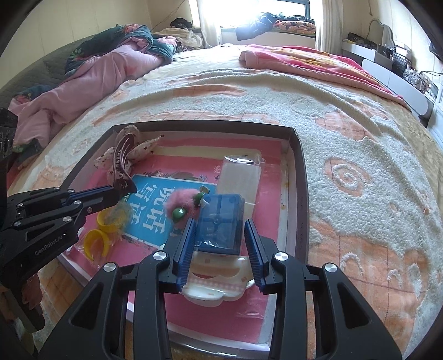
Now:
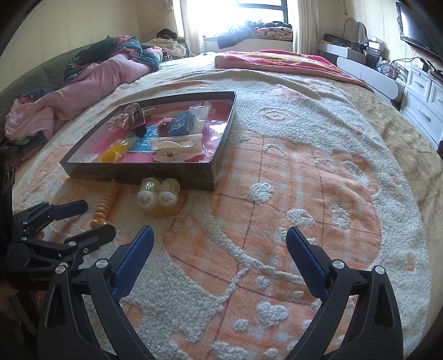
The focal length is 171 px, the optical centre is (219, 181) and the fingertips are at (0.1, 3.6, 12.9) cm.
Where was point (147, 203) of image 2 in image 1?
out of view
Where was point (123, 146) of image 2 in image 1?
[115, 226]
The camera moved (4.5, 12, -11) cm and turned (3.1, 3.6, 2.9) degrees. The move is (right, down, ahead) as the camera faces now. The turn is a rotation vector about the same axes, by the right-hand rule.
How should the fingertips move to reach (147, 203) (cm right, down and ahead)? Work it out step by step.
Match in image 1: out of view, so can't triangulate
Depth ≈ 15.6 cm
Right of the camera ≈ -7.1 cm
Down from the camera ≈ 2.1 cm
Offset = (right, down, depth) - fingertips = (-7.1, 2.1, 15.6) - (0.1, 3.6, 12.9) = (-7.2, -1.5, 2.7) cm
Would the fingertips close on that exact spot? no
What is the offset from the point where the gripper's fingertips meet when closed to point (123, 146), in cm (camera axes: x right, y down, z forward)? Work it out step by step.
Match in image 1: (115, 226)
Lens distortion: too large to triangulate
Depth ≈ 25.1 cm
Right of the camera ≈ -16.2 cm
Down from the camera ≈ -5.9 cm
Offset = (right, down, depth) - fingertips = (-16.2, -5.9, 25.1) - (0.1, 3.6, 12.9) = (-16.3, -9.5, 12.2) cm
Would the fingertips close on that exact spot? no
